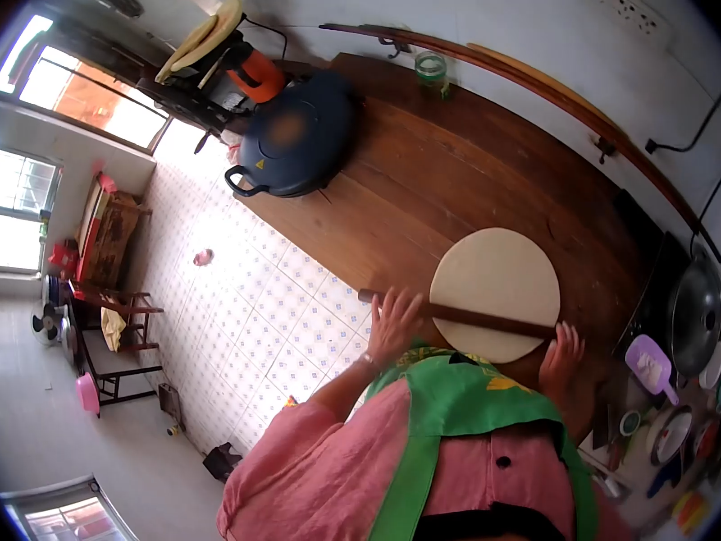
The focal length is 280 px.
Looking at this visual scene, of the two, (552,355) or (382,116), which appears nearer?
(552,355)

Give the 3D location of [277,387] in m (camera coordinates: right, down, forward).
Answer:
(-0.514, 0.714, 1.550)

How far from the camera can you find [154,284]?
2157 millimetres

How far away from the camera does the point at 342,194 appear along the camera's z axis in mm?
659

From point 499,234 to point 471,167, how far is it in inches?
6.58

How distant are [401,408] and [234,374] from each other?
70.90 inches

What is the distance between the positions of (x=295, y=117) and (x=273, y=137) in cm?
7.2

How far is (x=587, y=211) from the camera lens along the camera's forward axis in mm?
490

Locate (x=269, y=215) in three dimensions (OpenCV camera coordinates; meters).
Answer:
(-0.248, -0.150, 0.719)

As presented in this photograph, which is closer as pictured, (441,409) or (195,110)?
(441,409)

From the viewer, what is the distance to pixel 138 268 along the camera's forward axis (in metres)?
2.33

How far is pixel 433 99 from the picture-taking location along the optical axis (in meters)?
0.58

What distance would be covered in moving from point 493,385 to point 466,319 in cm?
27.0

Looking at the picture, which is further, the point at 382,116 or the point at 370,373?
the point at 382,116

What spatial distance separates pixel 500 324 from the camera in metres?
0.53

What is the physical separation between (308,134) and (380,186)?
20.7 cm

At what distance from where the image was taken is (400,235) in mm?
604

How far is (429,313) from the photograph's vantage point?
56.1 centimetres

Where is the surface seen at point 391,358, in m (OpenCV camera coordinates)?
(0.061, 0.174, 0.530)

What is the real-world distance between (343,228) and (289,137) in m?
0.26

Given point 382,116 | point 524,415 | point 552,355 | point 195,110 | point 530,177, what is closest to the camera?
point 524,415

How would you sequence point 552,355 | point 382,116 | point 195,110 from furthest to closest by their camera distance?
point 195,110, point 382,116, point 552,355

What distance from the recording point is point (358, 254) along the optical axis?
633mm
